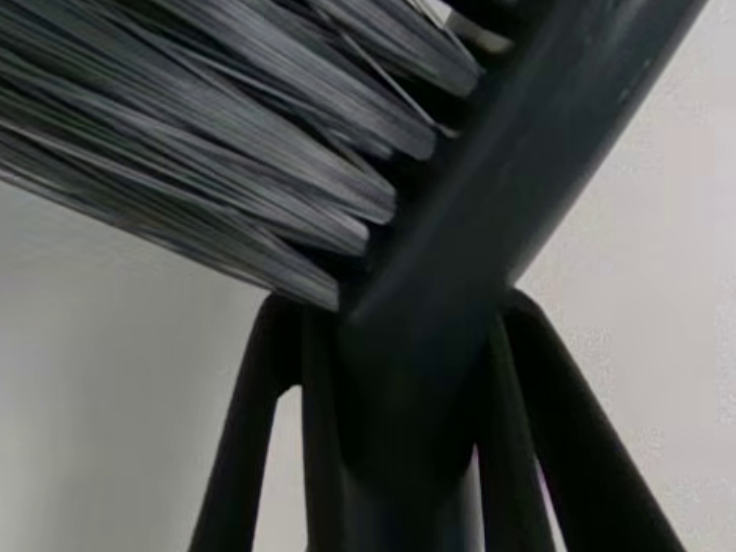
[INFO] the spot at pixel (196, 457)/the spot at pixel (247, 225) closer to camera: The spot at pixel (247, 225)
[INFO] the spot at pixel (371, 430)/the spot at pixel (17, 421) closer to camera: The spot at pixel (371, 430)
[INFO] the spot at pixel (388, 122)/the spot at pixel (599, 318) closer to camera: The spot at pixel (388, 122)
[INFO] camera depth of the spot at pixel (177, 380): 20.1 centimeters
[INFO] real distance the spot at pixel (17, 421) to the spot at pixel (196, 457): 3.8 centimeters
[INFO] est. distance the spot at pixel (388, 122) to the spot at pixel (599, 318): 9.9 centimeters
